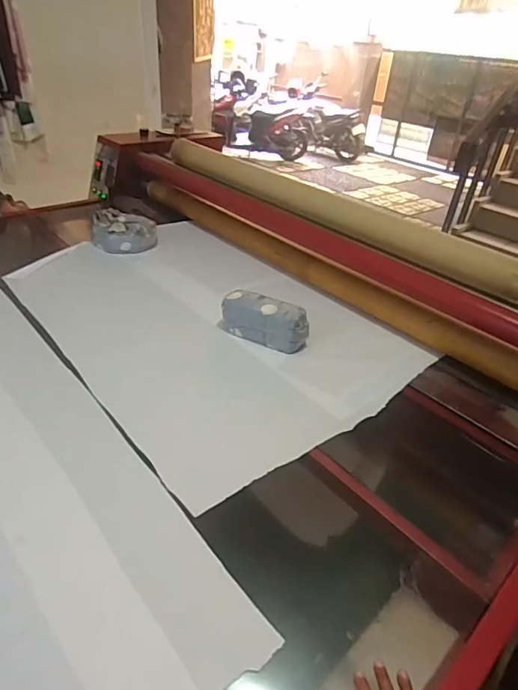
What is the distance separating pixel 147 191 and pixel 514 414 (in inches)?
74.44

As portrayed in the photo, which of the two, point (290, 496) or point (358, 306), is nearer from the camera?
point (358, 306)

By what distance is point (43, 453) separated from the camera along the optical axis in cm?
87.9

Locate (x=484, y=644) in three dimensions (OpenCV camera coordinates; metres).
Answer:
(0.319, 0.424, 0.633)

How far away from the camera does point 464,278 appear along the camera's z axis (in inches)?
50.92

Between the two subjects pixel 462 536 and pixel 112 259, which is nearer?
pixel 462 536

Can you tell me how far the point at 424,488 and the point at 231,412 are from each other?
67.6 cm

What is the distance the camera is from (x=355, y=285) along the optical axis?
1527 millimetres

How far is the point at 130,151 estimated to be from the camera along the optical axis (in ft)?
7.16

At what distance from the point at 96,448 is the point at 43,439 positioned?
116 millimetres

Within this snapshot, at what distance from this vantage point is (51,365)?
1115 millimetres

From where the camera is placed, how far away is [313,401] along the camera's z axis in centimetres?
109.3

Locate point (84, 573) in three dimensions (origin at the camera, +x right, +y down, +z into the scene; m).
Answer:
(-0.263, 0.345, 0.675)

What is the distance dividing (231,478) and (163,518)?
273 mm

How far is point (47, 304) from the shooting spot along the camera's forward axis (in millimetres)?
1373

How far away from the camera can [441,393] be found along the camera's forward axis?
1.14 meters

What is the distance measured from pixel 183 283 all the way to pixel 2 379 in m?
0.64

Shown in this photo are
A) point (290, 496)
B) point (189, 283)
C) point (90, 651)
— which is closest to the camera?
point (90, 651)

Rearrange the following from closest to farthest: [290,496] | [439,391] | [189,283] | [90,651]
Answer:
[90,651]
[439,391]
[189,283]
[290,496]

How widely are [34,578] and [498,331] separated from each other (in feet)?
3.87

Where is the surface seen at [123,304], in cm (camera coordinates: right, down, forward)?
(-43.3, -12.8, 143.4)

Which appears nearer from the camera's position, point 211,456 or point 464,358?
point 211,456

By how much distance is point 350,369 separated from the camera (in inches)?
46.88
